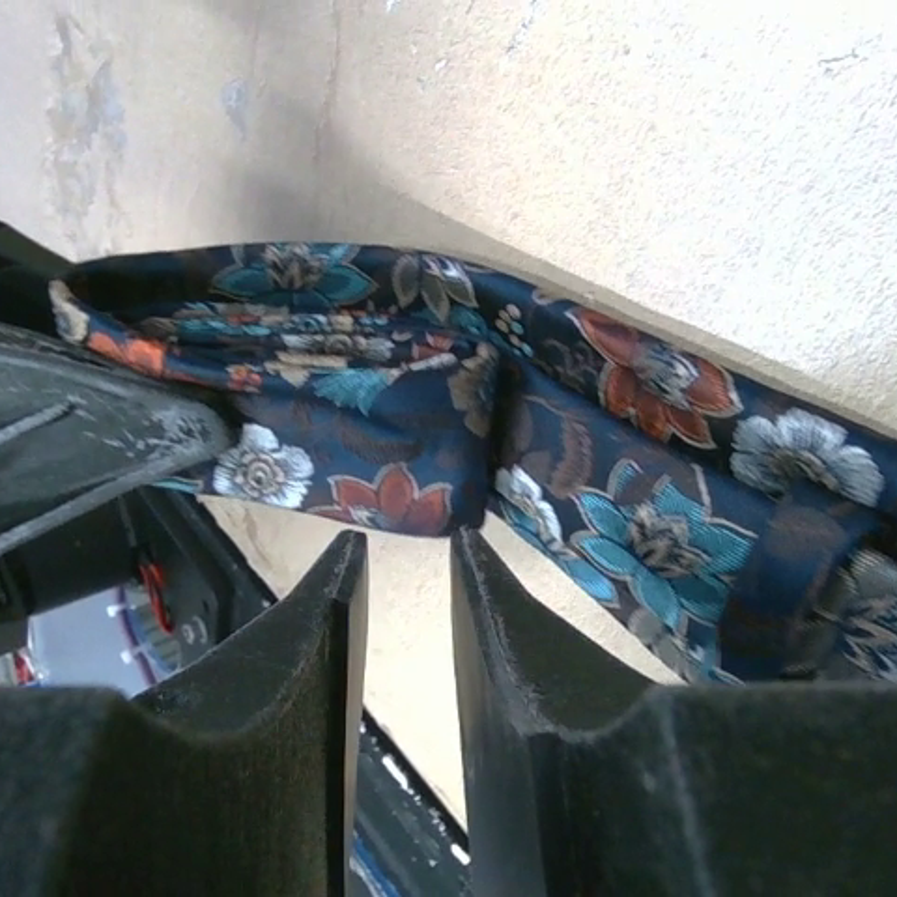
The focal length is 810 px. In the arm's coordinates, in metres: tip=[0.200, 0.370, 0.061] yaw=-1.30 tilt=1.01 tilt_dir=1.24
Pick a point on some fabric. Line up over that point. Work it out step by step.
Fabric: pixel (800, 552)
Spot straight below the gripper: (543, 495)
Error right in the image ~ 0.055 m
Error up in the image ~ 0.011 m (measured in the arm's xy plane; from this camera angle, the point appears below the landing spot)
Image right, in the arm's axes = (cos(yaw), sin(yaw)) = (cos(-1.30), sin(-1.30)) = (0.267, -0.964)
Image up, in the arm's axes = (-sin(yaw), cos(yaw)) = (0.964, 0.267)
Move = error right * image right + error up * image up = 0.055 * (0.267, -0.964) + 0.011 * (0.964, 0.267) = (0.025, -0.050) m
New position = tip + move = (0.200, 0.370) + (0.025, -0.050) = (0.225, 0.320) m
Length of the move = sqrt(0.025**2 + (-0.050)**2) = 0.056 m
Lined up already (within 0.02 m)? 0.056 >= 0.02, so no
